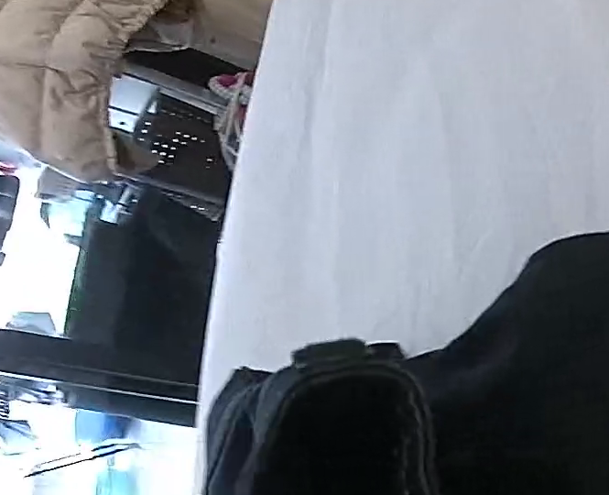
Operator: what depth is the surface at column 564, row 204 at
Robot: 19.2 cm.
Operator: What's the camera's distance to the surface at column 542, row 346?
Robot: 14.6 cm.
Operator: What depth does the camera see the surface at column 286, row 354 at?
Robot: 33.0 cm.
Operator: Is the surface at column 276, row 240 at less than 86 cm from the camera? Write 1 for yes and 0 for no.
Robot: 1
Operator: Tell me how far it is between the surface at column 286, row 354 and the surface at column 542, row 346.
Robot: 20.3 cm.
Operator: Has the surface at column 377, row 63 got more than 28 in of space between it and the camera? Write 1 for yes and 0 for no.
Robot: 0
